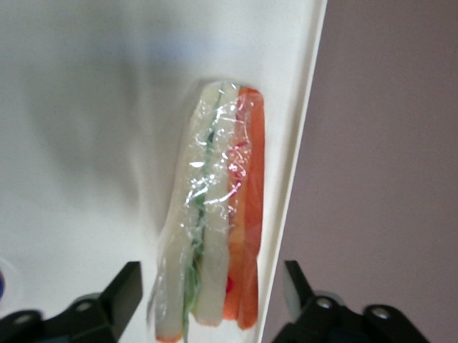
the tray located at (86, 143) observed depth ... 19.0 cm
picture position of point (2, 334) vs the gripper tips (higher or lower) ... lower
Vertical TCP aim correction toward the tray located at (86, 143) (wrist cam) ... up
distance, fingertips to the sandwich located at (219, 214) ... 2.9 cm
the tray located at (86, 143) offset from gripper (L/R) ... left: 9.1 cm
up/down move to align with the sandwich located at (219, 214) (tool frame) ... up: 2.6 cm
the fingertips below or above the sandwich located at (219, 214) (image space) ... below
